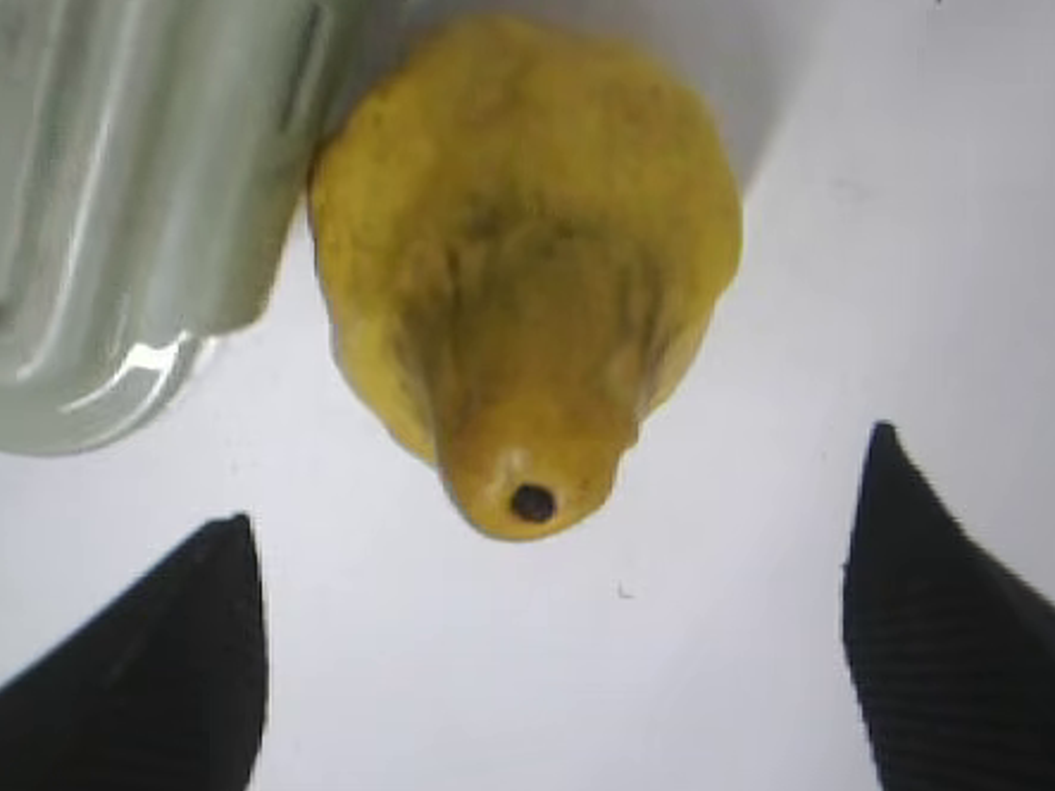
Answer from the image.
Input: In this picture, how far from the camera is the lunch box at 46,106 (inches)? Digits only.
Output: 6
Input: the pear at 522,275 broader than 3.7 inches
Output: no
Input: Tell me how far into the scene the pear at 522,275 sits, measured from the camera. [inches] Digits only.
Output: 6
